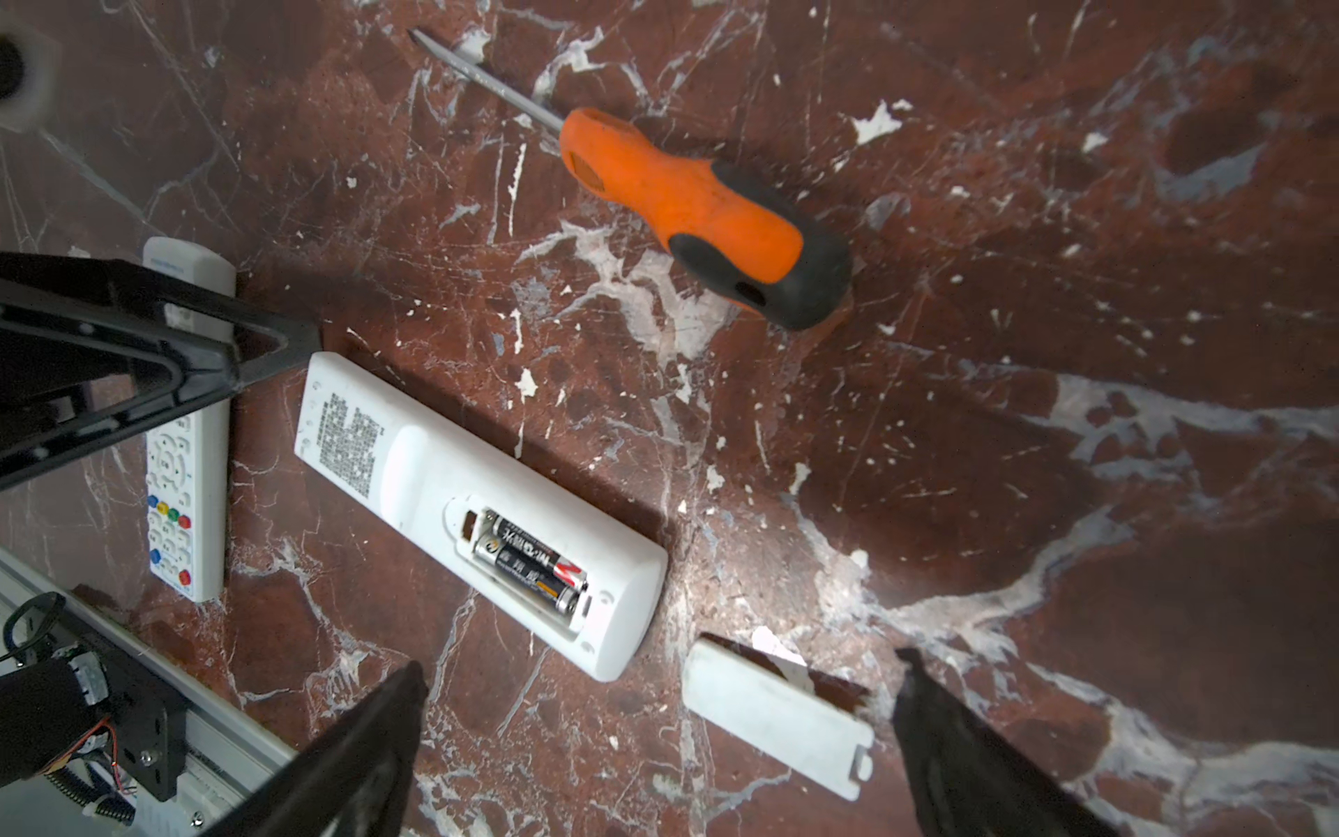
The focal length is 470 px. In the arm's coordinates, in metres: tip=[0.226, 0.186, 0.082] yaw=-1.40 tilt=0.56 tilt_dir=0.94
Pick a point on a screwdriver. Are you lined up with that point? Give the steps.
Screwdriver: pixel (727, 224)
Spot straight below the gripper: (734, 563)
Gap right in the image ≈ 0.005 m
Gap up in the image ≈ 0.096 m
Image right, in the arm's axes = (cos(yaw), sin(yaw)) = (cos(-1.40), sin(-1.40)) = (0.170, -0.985)
Image up, in the arm's axes = (-sin(yaw), cos(yaw)) = (0.985, 0.170)
Move = gap right * image right + gap up * image up = 0.005 * (0.170, -0.985) + 0.096 * (0.985, 0.170) = (0.095, 0.011) m
Goal = tip + move = (0.226, 0.186) + (0.095, 0.011) = (0.321, 0.197) m
Distance to move = sqrt(0.095^2 + 0.011^2) = 0.096 m
Lined up (within 0.02 m)? 0.096 >= 0.02, so no
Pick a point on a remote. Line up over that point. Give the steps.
Remote: pixel (188, 443)
Spot straight below the gripper: (734, 563)
Gap right in the image ≈ -0.283 m
Gap up in the image ≈ 0.032 m
Image right, in the arm's axes = (cos(yaw), sin(yaw)) = (cos(-1.40), sin(-1.40)) = (0.170, -0.985)
Image up, in the arm's axes = (-sin(yaw), cos(yaw)) = (0.985, 0.170)
Move = gap right * image right + gap up * image up = -0.283 * (0.170, -0.985) + 0.032 * (0.985, 0.170) = (-0.017, 0.284) m
Goal = tip + move = (0.226, 0.186) + (-0.017, 0.284) = (0.209, 0.470) m
Distance to move = sqrt((-0.017)^2 + 0.284^2) = 0.285 m
Lined up already (within 0.02 m)? 0.285 >= 0.02, so no
